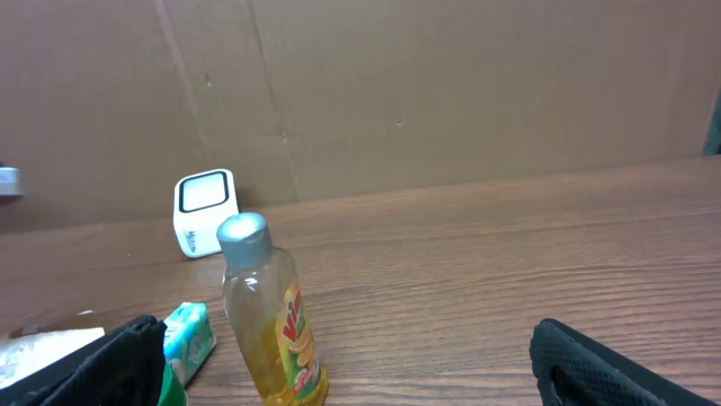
<question>Estimate the sideways and vertical offset of the teal packet @ 188,343 from the gripper's line of sight. (Unit: mm)</question>
<answer>150 millimeters to the left, 175 millimeters down.</answer>
<question>Are you pointing at the yellow bottle @ 261,287 closely enough that the miss is under 40 millimeters? (Y/N)</question>
<answer>N.</answer>
